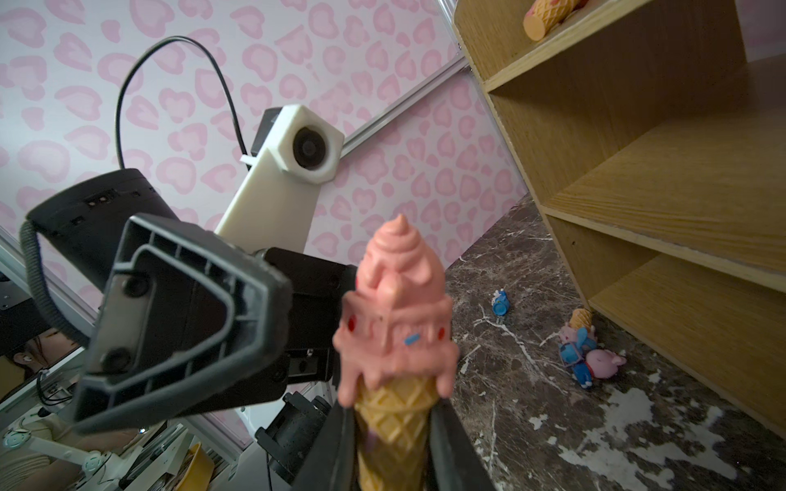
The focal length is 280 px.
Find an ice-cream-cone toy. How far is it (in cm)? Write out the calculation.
Location: (397, 350)
Edges: (340, 359), (458, 348)
Apparent size = √((458 − 340)² + (359 − 348)²) = 119 px
Actual size ≈ 3.3 cm
Distance = focal length × actual size ÷ apparent size = 280 × 3.3 ÷ 119 = 7.8 cm
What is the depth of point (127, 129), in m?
0.542
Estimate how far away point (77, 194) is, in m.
0.145
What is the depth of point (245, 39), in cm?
58.8
